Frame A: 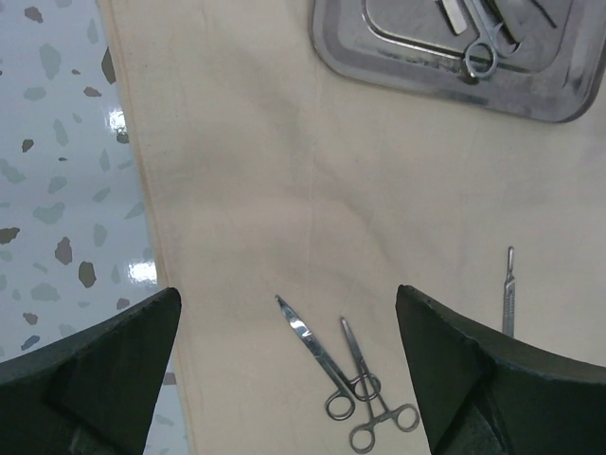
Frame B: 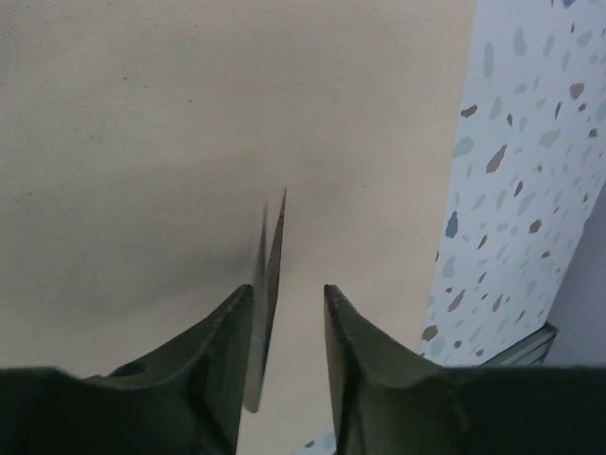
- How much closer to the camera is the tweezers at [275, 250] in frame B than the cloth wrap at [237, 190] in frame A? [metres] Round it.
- 0.11 meters
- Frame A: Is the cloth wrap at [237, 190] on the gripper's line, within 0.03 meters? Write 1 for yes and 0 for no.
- 0
